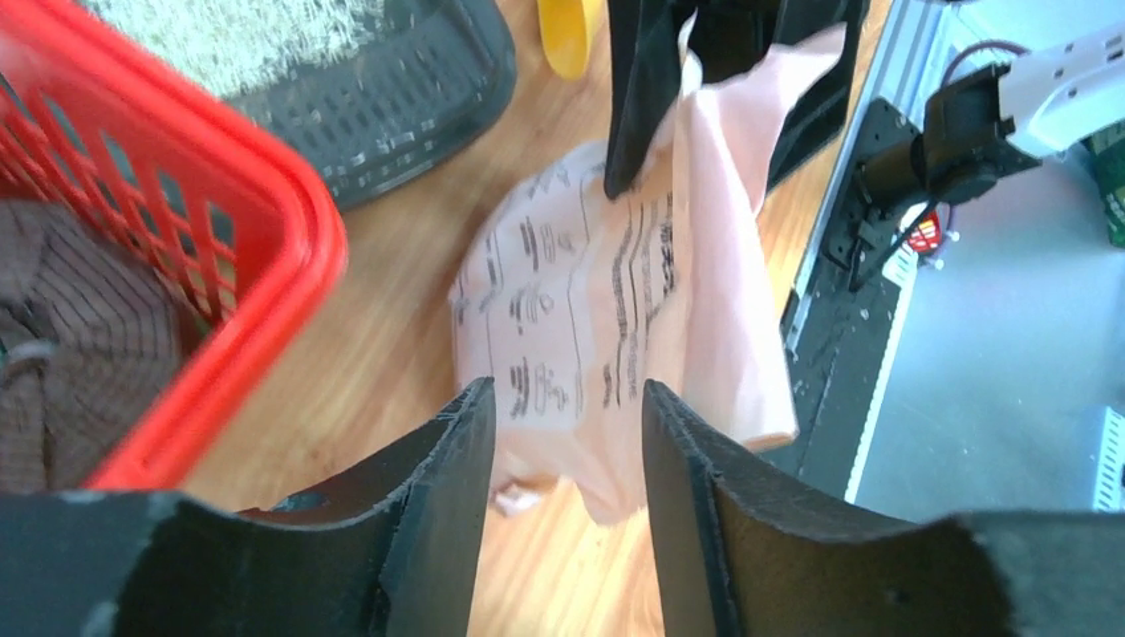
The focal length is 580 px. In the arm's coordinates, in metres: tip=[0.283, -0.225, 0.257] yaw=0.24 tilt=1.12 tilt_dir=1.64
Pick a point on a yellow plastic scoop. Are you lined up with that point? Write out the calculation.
Yellow plastic scoop: pixel (576, 25)
Spot straight below the gripper: (438, 420)
Error right in the picture ≈ 0.075 m
Error up in the picture ≈ 0.282 m
Picture right, in the arm's axes = (cos(yaw), sin(yaw)) = (cos(0.24), sin(0.24)) = (0.971, 0.238)
Picture up, in the arm's axes = (-sin(yaw), cos(yaw)) = (-0.238, 0.971)
Move = error right × picture right + error up × picture up = 0.075 × (0.971, 0.238) + 0.282 × (-0.238, 0.971) = (0.006, 0.292) m
Goal = tip + move = (0.283, -0.225) + (0.006, 0.292) = (0.289, 0.067) m
Length of the move = √(0.006² + 0.292²) = 0.292 m
Lined up (within 0.02 m)? 0.292 ≥ 0.02, so no
